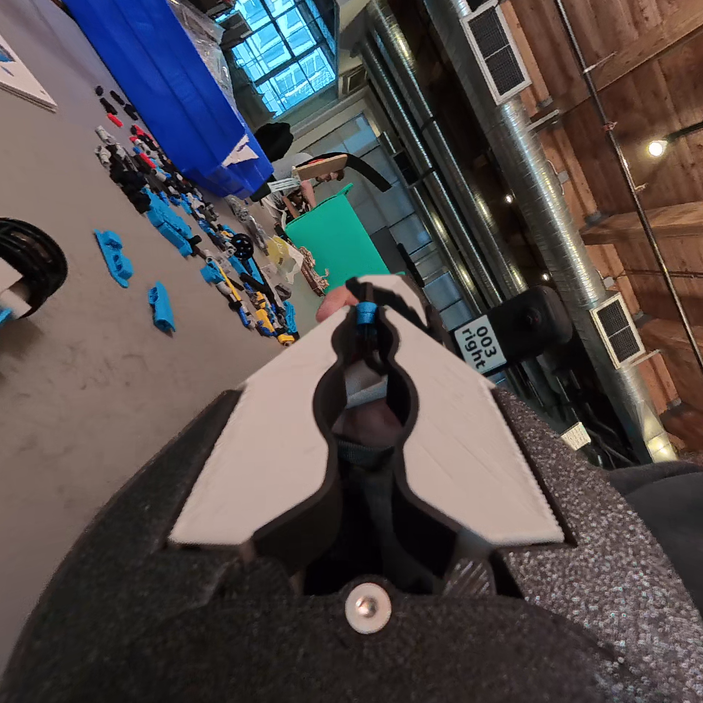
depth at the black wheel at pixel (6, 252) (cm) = 14
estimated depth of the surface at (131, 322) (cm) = 23
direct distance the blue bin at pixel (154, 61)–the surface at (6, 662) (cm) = 59
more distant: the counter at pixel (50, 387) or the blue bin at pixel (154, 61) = blue bin
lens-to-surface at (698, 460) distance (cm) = 402
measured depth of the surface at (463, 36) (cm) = 318
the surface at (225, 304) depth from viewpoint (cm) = 40
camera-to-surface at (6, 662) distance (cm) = 10
